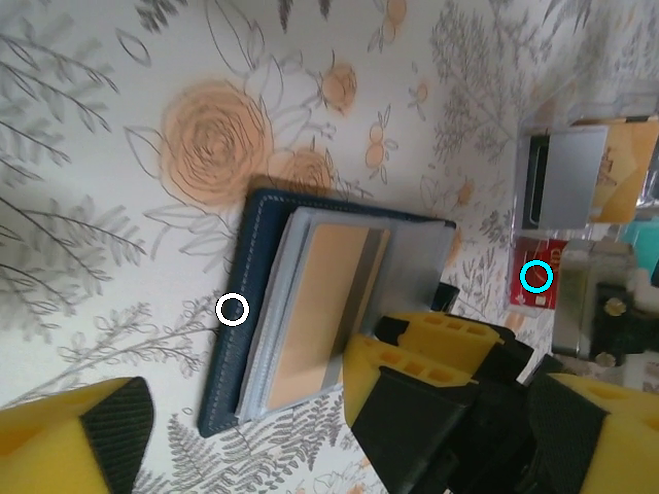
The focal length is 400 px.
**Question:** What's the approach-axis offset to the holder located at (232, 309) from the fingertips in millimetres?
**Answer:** About 54 millimetres

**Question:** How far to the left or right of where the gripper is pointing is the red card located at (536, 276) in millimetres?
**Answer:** Right: 187 millimetres

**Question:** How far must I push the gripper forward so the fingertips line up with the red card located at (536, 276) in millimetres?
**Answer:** About 254 millimetres

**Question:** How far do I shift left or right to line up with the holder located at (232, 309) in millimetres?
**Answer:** Left: 39 millimetres

